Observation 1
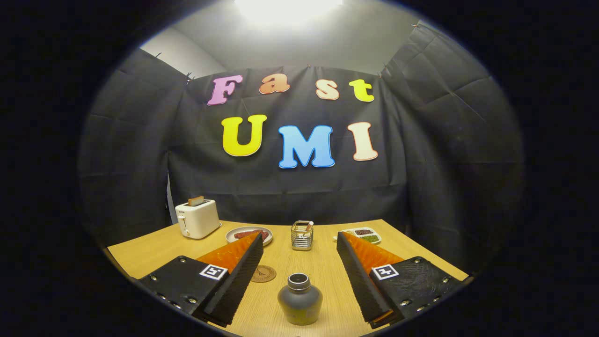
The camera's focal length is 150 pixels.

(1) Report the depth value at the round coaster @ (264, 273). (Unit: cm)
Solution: 33.6 centimetres
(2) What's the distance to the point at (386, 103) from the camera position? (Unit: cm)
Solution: 86.6 centimetres
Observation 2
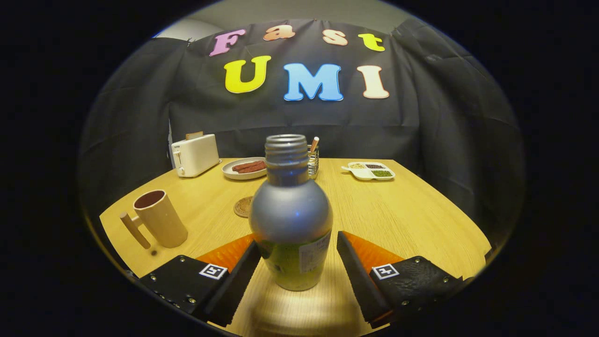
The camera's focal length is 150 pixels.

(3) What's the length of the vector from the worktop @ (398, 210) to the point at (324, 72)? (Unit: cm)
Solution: 84.7 centimetres
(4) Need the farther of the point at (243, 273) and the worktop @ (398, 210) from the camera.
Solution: the worktop @ (398, 210)
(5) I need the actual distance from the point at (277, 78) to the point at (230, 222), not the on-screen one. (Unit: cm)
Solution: 85.6 centimetres
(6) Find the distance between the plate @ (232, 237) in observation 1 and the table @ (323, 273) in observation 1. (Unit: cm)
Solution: 40.4 centimetres
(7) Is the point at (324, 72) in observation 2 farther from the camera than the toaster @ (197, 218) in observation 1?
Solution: yes
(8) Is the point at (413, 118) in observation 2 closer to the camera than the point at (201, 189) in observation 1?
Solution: yes
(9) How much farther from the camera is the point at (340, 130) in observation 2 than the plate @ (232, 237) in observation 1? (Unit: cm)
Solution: 23.0 centimetres
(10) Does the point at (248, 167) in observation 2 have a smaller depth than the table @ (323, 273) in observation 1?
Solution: no
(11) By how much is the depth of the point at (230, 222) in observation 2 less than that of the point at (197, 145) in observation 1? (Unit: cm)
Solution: 64.4 centimetres
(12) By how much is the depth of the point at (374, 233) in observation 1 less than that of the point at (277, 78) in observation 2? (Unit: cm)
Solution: 16.3 centimetres
